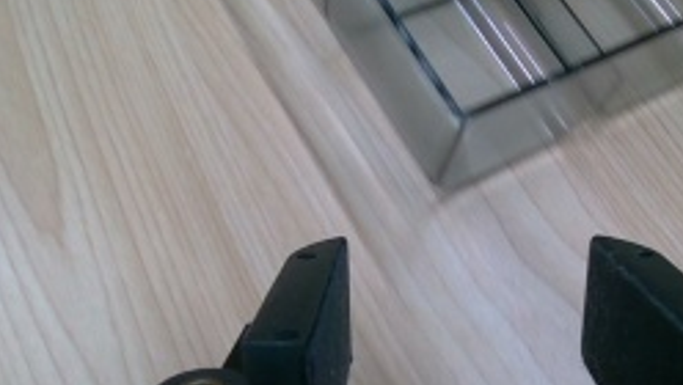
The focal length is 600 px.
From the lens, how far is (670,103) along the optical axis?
0.193 metres

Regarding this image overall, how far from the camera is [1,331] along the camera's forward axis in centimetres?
15.0

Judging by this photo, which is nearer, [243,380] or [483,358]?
[243,380]

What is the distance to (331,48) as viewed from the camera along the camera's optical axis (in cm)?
19.3

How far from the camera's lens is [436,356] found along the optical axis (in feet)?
0.500

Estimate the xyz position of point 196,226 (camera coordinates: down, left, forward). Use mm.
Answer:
(9, 37, 164)

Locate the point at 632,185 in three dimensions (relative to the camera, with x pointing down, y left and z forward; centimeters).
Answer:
(-0.2, -9.1, 17.8)

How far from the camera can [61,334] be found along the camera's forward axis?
15.1cm

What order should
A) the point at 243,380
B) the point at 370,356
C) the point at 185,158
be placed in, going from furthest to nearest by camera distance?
the point at 185,158
the point at 370,356
the point at 243,380

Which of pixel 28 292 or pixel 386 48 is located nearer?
pixel 28 292

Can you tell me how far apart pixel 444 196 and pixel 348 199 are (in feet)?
0.092

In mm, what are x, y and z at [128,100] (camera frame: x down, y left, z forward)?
(-26, 59, 180)

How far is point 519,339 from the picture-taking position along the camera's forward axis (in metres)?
0.155

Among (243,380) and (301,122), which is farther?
(301,122)

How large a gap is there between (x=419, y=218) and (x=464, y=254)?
0.63 inches

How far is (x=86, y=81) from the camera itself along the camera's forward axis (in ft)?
0.597

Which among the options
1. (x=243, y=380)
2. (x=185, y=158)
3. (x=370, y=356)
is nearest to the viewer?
(x=243, y=380)

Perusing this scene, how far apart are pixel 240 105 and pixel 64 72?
0.049m

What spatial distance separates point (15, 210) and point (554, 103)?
0.141 meters

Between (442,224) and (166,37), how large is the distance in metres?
0.099

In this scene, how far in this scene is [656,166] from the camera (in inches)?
7.16

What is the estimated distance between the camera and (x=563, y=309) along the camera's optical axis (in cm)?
16.0

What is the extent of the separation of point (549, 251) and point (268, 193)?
8.2 centimetres
